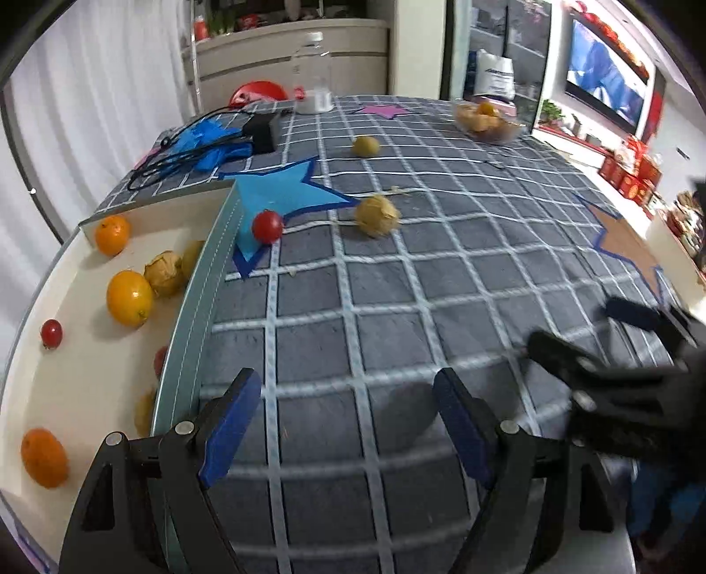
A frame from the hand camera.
**Question:** Distance from camera to the spot at pixel [233, 169] minus distance to the spot at pixel [540, 246]: what is it? Measure in cm. Use a full sentence.
**Answer:** Along the depth axis, the spot at pixel [233, 169] lies beyond the spot at pixel [540, 246] by 7.9 centimeters.

**Question:** I need to know: is the spot at pixel [561, 266] nearer the camera than the spot at pixel [228, 346] is? (Y/N)
**Answer:** N

**Question:** Tell me the distance from the viewpoint to the spot at pixel [339, 241]. Measure in cm. Use a full sentence.
**Answer:** The z-distance from the camera to the spot at pixel [339, 241] is 17.5 centimeters.

**Question:** How much farther off is the spot at pixel [479, 89] than the spot at pixel [248, 133]? Measure in cm. Use a full sentence.
**Answer:** From the viewpoint, the spot at pixel [479, 89] is farther than the spot at pixel [248, 133] by approximately 83.3 centimeters.

**Question:** Tell me how far it is between the spot at pixel [248, 133] and the spot at pixel [479, 89]. Measure in cm. Use a full sentence.
**Answer:** Between the spot at pixel [248, 133] and the spot at pixel [479, 89], the distance is 161.7 centimeters.

**Question:** How far is the spot at pixel [339, 241] from the spot at pixel [540, 246]? Measure in cm. Use a full sentence.
**Answer:** The distance from the spot at pixel [339, 241] to the spot at pixel [540, 246] is 16.0 centimeters.

